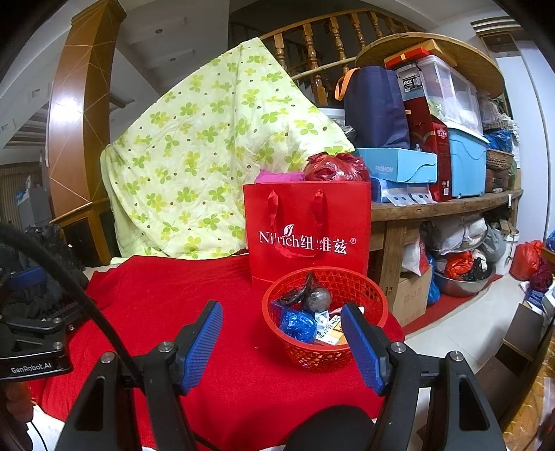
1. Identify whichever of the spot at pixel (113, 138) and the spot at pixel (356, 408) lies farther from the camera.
spot at pixel (113, 138)
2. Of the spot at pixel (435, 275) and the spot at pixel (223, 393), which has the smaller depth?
spot at pixel (223, 393)
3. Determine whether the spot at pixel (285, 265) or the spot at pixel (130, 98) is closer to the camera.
spot at pixel (285, 265)
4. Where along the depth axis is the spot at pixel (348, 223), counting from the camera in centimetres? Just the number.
47.5
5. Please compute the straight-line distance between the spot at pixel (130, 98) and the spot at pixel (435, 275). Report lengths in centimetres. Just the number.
494.5
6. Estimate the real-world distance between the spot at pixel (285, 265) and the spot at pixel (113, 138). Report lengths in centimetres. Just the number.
467.4
